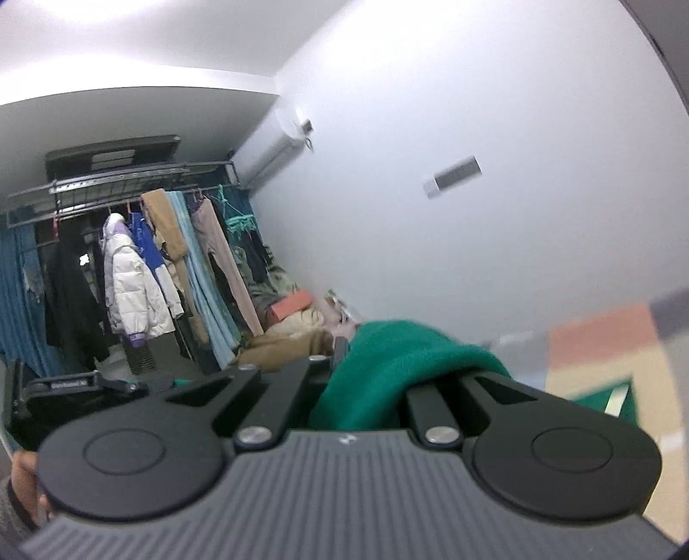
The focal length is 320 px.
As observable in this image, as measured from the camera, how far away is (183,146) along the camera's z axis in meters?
2.149

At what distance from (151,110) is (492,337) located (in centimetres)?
250.9

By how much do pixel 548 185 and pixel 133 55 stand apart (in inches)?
94.81

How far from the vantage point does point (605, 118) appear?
1.015 metres

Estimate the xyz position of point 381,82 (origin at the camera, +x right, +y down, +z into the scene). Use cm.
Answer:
(19.1, -111.3, 168.3)

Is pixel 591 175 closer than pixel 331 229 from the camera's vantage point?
Yes

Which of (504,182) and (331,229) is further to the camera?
(331,229)

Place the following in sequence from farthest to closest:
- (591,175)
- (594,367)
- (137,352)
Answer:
(137,352) → (591,175) → (594,367)

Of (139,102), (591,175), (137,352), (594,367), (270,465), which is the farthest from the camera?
(137,352)

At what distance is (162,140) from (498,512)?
2.489m

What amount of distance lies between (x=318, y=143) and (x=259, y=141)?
472mm

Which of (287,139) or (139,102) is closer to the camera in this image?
(139,102)

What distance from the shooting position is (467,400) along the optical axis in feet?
0.240

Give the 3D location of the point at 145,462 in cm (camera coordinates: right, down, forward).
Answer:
(-3.7, 3.5, 4.1)

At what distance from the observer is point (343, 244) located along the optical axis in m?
2.169

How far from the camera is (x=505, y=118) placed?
52.75 inches

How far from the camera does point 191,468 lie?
0.141ft

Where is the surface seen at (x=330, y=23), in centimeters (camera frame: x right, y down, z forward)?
(-13.0, -170.5, 174.1)

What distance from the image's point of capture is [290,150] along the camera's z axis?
7.345ft

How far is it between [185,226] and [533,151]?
6.570 feet

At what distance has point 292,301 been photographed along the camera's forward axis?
2.288 meters

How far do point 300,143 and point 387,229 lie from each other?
35.53 inches

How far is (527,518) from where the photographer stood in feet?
0.107
